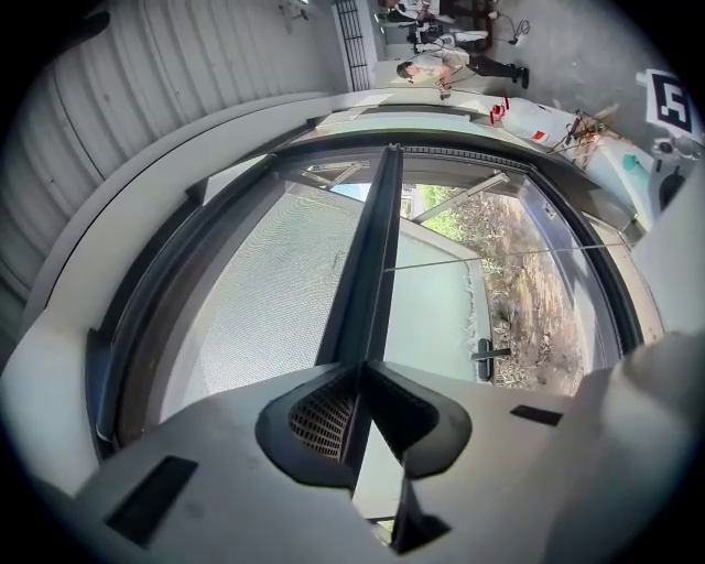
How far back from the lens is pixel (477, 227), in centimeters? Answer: Estimated at 192.3 cm.
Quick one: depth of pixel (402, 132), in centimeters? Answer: That's 34.4 cm.
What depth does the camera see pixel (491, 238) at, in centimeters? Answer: The camera is 176.0 cm from pixel (491, 238).
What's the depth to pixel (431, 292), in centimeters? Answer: I'd say 47.5 cm.
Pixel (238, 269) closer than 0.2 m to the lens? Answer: No.
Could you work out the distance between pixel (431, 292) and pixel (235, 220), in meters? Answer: That's roughly 0.578 m.
